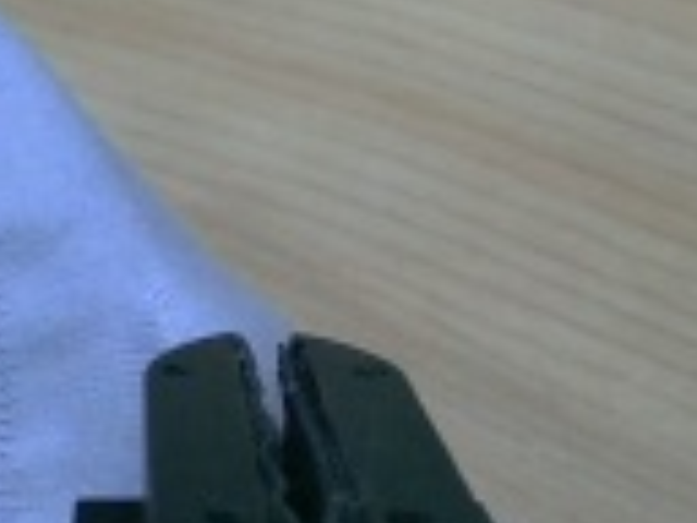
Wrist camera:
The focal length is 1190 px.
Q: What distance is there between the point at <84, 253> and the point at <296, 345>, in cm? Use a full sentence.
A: The point at <84, 253> and the point at <296, 345> are 2.0 cm apart.
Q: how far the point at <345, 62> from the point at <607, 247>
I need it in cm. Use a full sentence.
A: Between the point at <345, 62> and the point at <607, 247>, the distance is 5.3 cm.
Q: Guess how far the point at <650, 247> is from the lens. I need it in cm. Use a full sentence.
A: Looking through the camera, the point at <650, 247> is about 17.3 cm away.
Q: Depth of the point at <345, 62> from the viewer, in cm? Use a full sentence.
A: Looking through the camera, the point at <345, 62> is about 19.7 cm away.
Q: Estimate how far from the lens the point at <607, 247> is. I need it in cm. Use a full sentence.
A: Measured from the camera, the point at <607, 247> is 17.4 cm away.
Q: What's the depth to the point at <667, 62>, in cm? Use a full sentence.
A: Looking through the camera, the point at <667, 62> is about 19.3 cm away.
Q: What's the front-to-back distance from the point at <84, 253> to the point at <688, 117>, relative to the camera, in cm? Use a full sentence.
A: The front-to-back separation from the point at <84, 253> back to the point at <688, 117> is 8.6 cm.
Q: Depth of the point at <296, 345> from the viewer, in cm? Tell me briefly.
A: The camera depth at the point at <296, 345> is 10.0 cm.
